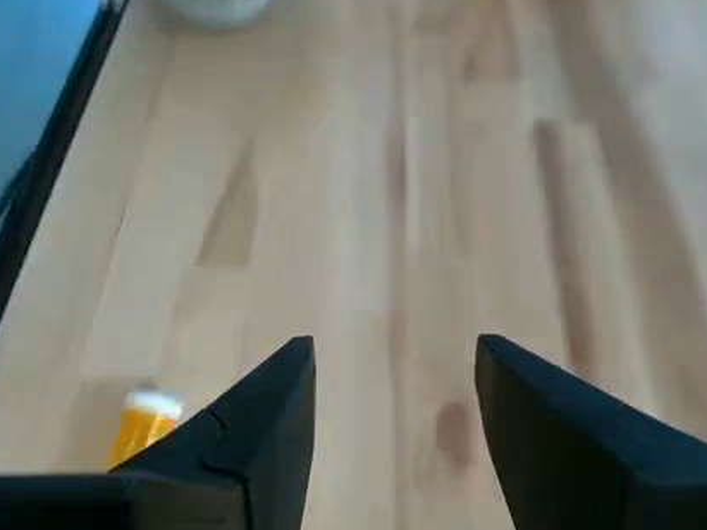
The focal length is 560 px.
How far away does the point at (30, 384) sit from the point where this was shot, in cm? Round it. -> 29
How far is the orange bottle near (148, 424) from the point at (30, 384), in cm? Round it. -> 8
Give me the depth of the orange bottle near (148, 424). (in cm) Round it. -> 27
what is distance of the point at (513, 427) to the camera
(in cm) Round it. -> 9
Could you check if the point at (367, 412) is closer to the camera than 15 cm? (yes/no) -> No.
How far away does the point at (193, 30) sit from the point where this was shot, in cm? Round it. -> 44
